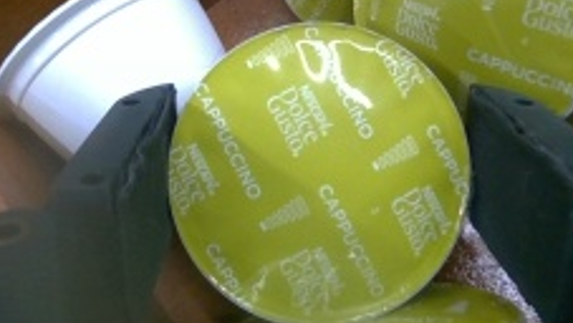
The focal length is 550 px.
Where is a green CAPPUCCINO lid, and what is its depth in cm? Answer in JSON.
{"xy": [319, 155], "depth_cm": 9.4}
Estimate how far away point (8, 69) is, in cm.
10.3
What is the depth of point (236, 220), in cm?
8.7
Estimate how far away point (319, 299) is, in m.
0.09
